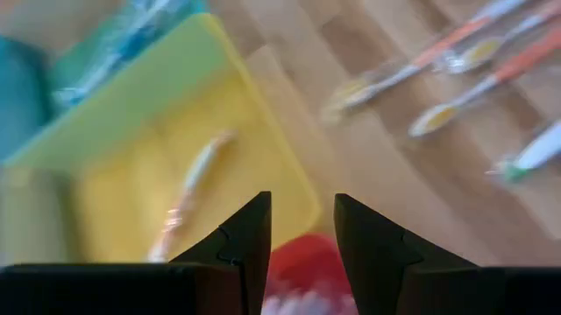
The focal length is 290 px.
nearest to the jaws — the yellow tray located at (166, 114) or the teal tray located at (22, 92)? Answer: The answer is the yellow tray.
